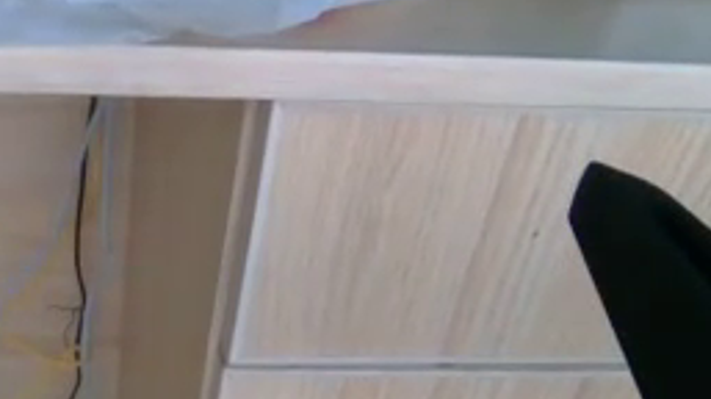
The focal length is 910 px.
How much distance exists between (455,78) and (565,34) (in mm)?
51

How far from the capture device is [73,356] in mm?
950

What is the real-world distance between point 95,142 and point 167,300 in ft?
1.06

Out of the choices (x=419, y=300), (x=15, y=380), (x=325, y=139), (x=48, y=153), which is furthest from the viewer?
(x=15, y=380)

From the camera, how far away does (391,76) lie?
302mm

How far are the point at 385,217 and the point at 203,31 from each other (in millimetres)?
116

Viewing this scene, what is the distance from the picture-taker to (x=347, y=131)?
31.8 cm

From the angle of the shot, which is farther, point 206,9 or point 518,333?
point 518,333

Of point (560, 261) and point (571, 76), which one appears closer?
point (571, 76)

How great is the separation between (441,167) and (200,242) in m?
0.13

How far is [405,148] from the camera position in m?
0.33

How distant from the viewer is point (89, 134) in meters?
0.79

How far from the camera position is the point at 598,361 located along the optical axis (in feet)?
1.34

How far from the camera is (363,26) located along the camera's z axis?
1.029 ft

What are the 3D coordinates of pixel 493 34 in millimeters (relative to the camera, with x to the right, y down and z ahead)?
(44, -55, 324)

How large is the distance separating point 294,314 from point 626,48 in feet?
0.51

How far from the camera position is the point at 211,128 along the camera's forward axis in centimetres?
38.7

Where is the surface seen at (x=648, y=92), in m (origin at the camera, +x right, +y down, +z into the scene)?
(0.094, -0.035, 0.328)

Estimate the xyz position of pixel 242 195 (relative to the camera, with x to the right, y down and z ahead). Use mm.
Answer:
(-44, -1, 337)

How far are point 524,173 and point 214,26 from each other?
138 millimetres

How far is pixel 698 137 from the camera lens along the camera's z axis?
345 mm

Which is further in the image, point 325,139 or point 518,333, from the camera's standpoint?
point 518,333

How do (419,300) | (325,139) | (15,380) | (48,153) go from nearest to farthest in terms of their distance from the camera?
1. (325,139)
2. (419,300)
3. (48,153)
4. (15,380)
